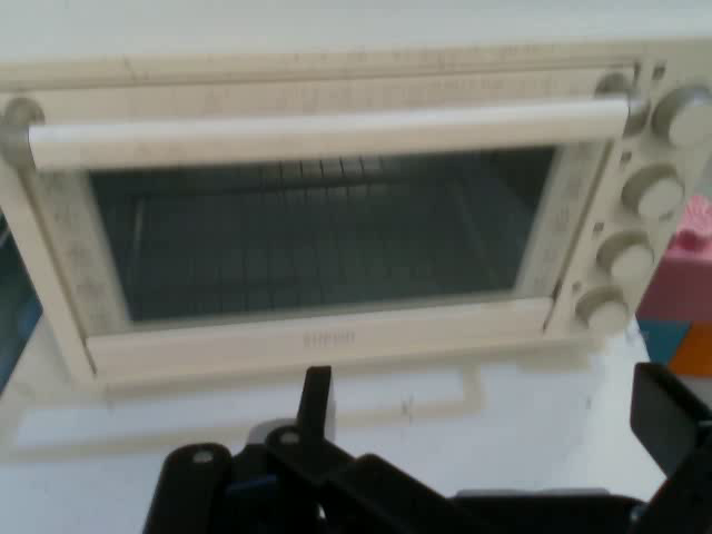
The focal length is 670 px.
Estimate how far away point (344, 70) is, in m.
0.405
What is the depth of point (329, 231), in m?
0.542
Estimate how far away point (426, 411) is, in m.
0.596
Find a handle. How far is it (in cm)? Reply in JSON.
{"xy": [324, 128], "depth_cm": 38.1}
